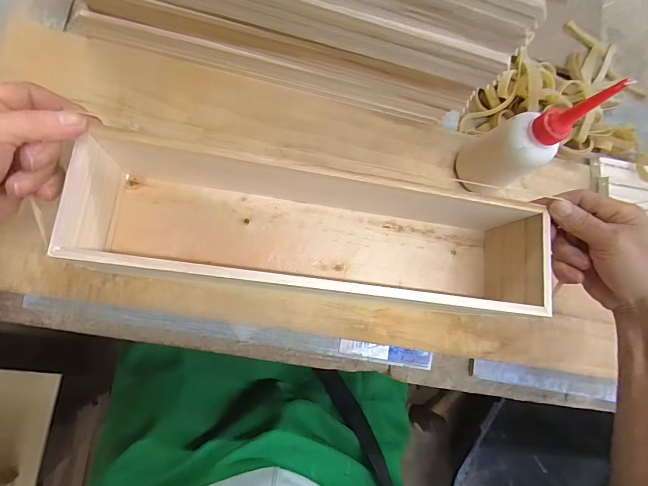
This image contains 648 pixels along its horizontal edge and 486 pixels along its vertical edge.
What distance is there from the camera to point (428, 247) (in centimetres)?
39.4

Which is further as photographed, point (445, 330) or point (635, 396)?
point (445, 330)

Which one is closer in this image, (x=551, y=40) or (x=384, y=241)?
(x=384, y=241)

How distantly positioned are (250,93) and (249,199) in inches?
4.71

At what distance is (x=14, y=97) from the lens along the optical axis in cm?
24.5

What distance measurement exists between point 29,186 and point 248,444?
296 millimetres

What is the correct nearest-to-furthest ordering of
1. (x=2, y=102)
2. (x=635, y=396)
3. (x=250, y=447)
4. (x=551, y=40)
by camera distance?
1. (x=2, y=102)
2. (x=635, y=396)
3. (x=250, y=447)
4. (x=551, y=40)

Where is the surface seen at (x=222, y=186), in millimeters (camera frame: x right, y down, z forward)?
(-100, -56, 365)

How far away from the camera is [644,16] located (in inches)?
22.30

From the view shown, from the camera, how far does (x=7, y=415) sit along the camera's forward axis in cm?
50.6

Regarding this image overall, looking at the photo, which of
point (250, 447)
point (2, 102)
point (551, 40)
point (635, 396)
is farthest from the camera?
point (551, 40)

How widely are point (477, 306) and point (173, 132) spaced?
1.141ft

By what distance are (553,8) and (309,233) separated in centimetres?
46.5

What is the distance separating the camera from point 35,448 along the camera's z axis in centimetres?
51.8

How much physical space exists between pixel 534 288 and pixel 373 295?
0.146 meters

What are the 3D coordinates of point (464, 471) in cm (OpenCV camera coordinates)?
(41.0, 66.8, 107.4)

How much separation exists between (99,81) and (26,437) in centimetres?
49.9

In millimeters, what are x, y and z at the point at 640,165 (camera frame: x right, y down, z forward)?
(407, -100, 472)

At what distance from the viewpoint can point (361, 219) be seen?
0.387 metres

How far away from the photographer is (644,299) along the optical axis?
0.961 feet

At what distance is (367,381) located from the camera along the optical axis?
1.550ft

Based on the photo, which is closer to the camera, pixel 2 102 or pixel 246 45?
pixel 2 102

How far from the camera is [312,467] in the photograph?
0.379 meters
